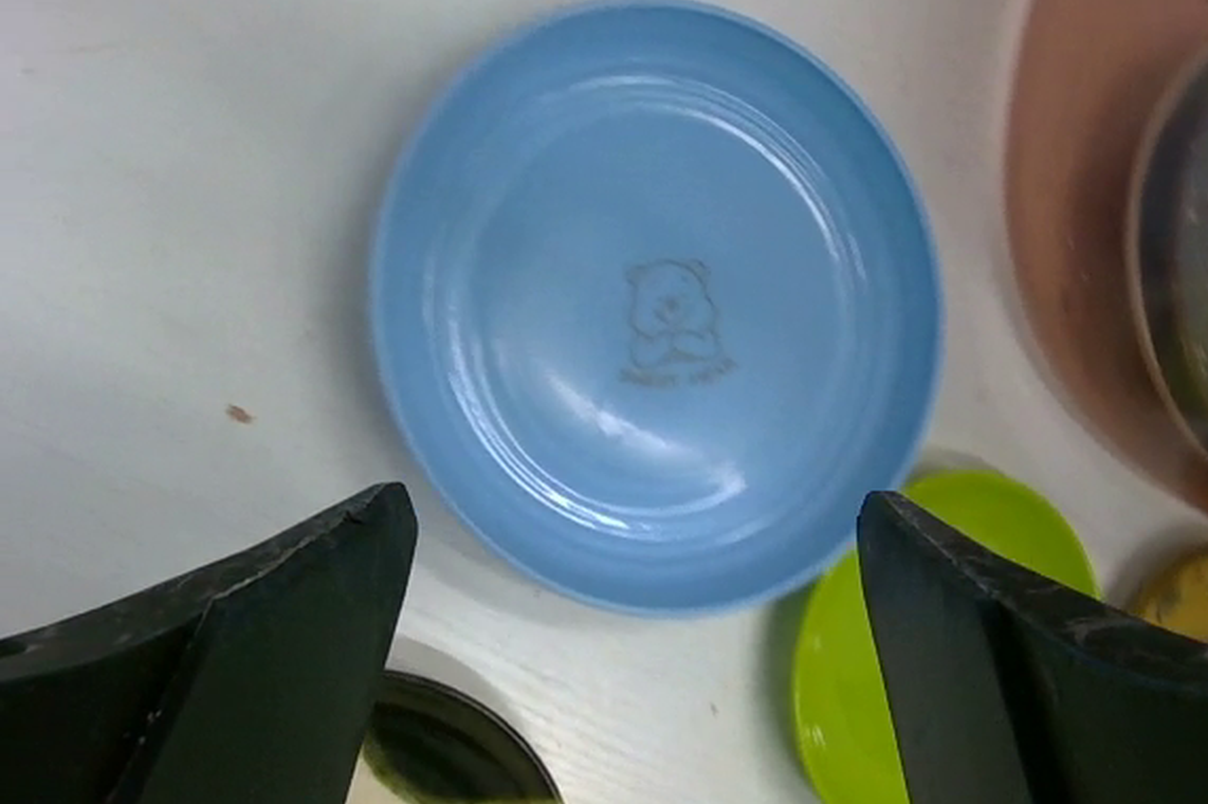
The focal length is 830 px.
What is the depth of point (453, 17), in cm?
26.8
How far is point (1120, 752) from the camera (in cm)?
6.4
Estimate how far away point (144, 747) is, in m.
0.08
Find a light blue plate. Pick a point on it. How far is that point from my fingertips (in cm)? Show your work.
Where the fingertips would meet: at (631, 508), depth ≈ 14.9 cm
Light blue plate: at (656, 301), depth ≈ 28.9 cm
Forward = object depth − fingertip depth = 28.9 − 14.9 = 14.0 cm
Right of the fingertips ≈ 0.4 cm
Down from the fingertips ≈ -5.6 cm
Total distance = √(forward² + right² + down²) = √(14.0² + 0.4² + (-5.6)²) = 15.1 cm
